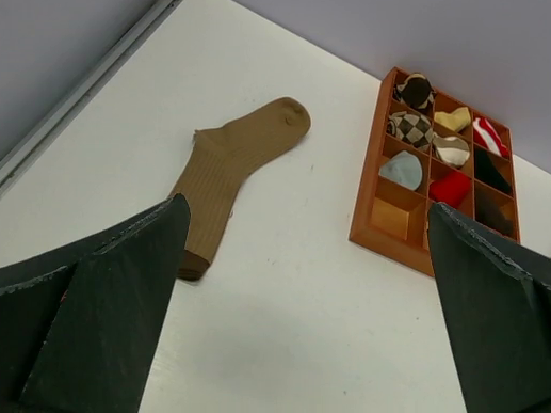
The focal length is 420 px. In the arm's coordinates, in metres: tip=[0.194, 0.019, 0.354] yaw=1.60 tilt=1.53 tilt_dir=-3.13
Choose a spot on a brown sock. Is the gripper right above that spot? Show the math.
Brown sock: at (229, 152)
Going straight down, the gripper lands at: (166, 371)
Error right in the picture ~ 0.019 m
Error up in the picture ~ 0.267 m
Picture right, in the arm's axes = (cos(yaw), sin(yaw)) = (cos(1.60), sin(1.60)) = (-0.029, 1.000)
Picture up, in the arm's axes = (-sin(yaw), cos(yaw)) = (-1.000, -0.029)
Move = error right * picture right + error up * picture up = 0.019 * (-0.029, 1.000) + 0.267 * (-1.000, -0.029) = (-0.268, 0.011) m
New position = tip + move = (0.194, 0.019) + (-0.268, 0.011) = (-0.074, 0.030) m
Distance to move = sqrt((-0.268)**2 + 0.011**2) = 0.268 m
Lined up (within 0.02 m)? 0.268 >= 0.02, so no
